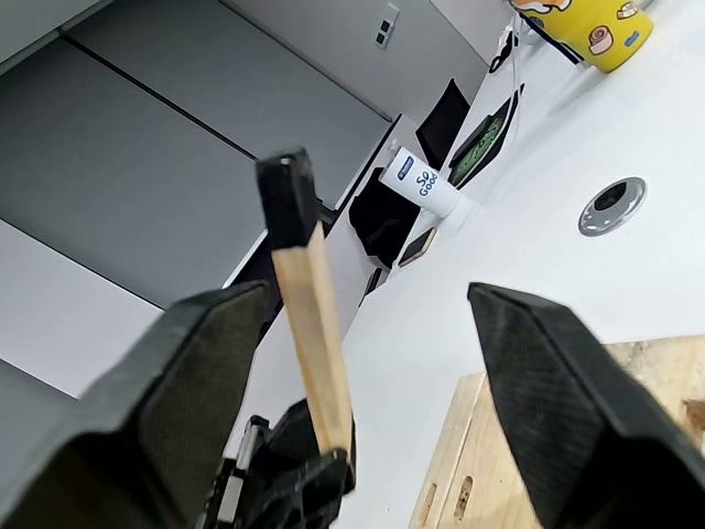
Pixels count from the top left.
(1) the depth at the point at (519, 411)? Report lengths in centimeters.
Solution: 7.3
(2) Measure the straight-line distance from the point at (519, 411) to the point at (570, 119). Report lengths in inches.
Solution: 20.9
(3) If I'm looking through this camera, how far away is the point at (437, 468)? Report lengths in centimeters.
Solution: 26.9
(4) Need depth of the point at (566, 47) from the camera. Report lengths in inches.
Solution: 18.2
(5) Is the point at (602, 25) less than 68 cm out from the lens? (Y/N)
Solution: Y.
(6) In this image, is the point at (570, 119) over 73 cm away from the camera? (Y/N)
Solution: N.
